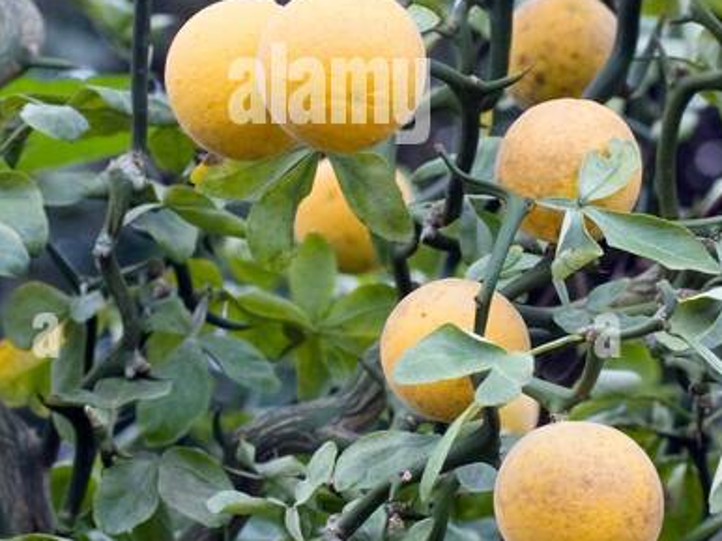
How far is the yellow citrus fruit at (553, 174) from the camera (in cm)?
100.1
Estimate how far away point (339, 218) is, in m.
1.21
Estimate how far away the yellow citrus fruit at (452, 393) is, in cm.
94.2
